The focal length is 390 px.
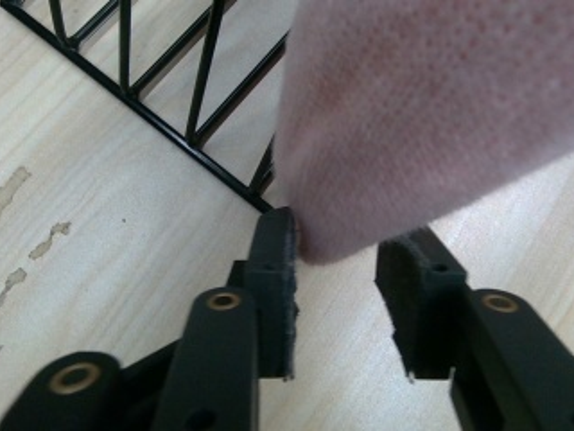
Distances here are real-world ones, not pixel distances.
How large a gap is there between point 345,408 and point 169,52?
16.0 centimetres

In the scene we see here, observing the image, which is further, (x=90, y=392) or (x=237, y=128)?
(x=237, y=128)

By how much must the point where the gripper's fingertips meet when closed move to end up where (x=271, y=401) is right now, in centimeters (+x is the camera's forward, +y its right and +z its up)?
(3.5, -2.0, -6.3)

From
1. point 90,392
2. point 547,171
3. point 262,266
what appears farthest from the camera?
point 547,171

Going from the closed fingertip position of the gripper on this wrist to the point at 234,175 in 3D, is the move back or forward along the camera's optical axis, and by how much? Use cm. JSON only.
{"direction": "forward", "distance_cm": 4.6}

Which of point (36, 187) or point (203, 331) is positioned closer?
point (203, 331)

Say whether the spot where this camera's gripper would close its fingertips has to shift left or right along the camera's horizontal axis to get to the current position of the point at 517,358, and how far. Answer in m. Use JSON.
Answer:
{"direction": "right", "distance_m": 0.019}

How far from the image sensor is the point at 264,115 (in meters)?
0.165

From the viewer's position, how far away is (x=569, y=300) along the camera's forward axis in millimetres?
160

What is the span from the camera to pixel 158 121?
0.517 feet

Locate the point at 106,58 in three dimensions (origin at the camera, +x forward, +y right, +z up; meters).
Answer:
(0.164, -0.075, 0.065)

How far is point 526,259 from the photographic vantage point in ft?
0.531

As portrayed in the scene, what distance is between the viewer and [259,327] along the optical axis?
2.90 inches

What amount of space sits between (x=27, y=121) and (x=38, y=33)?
37 mm

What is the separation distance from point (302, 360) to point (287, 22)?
0.143m

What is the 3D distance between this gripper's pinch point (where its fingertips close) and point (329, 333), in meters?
0.056

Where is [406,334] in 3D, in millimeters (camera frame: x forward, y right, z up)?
(83, 26, -26)

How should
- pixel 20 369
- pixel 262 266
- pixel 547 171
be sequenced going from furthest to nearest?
1. pixel 547 171
2. pixel 20 369
3. pixel 262 266

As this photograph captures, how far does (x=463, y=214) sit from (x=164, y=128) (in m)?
0.129

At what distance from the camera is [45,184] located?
15.4 cm

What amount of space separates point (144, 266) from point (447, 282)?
11.6 centimetres

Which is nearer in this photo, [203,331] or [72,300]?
[203,331]

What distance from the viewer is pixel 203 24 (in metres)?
0.168

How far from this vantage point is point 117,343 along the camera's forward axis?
0.483 ft

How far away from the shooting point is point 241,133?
0.163 metres

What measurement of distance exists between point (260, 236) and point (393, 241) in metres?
0.032

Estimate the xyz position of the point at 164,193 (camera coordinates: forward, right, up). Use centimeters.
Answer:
(15.6, -4.8, 0.9)
